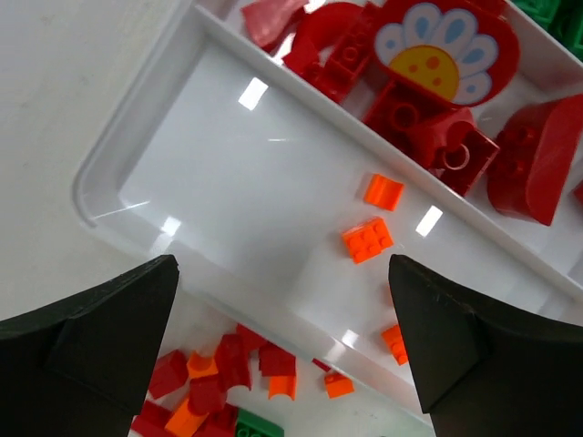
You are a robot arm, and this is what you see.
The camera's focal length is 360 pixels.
> Suppose the robot wants the small orange brick at pixel (383, 193) dead centre in its view. Should it rotate the camera left or right?
right
> Suppose the image is mirrored top-to-bottom; is the small orange brick at pixel (383, 193) then positioned higher in it than the green brick at pixel (250, 423)?
no
> If a tool sweeps the small orange brick at pixel (383, 193) leftward in the camera image, does the small orange brick at pixel (383, 193) get closer to the green brick at pixel (250, 423)?
yes
> If the photo were a map with north at the top, would the small orange brick at pixel (383, 193) be south of the green brick at pixel (250, 423)?
no
